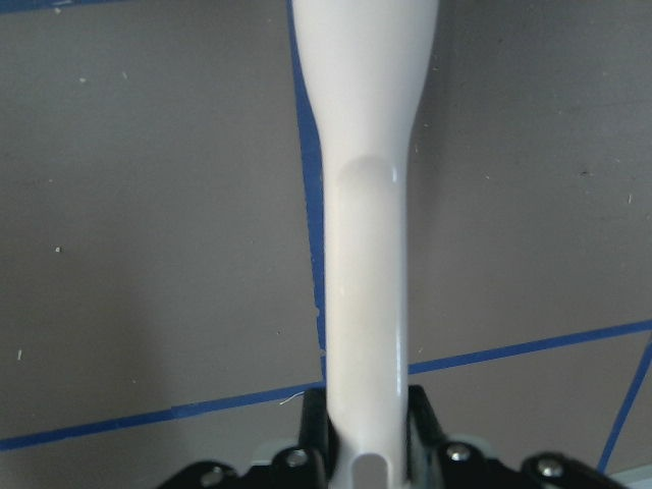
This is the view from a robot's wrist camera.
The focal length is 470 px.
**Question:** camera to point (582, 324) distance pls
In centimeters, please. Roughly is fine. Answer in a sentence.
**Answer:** The camera is separated from point (582, 324) by 33 cm.

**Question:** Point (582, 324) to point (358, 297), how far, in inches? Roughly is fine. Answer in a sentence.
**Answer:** A straight line from point (582, 324) to point (358, 297) would be 10 in long.

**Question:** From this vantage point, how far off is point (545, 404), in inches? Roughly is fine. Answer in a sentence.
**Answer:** The camera sees point (545, 404) at a depth of 15 in.

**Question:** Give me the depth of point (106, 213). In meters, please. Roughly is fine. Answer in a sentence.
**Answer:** Point (106, 213) sits 0.23 m from the camera.

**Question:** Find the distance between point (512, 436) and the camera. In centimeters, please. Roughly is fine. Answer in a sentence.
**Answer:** Seen from the camera, point (512, 436) lies at a depth of 38 cm.

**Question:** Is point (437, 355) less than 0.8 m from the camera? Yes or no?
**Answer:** yes

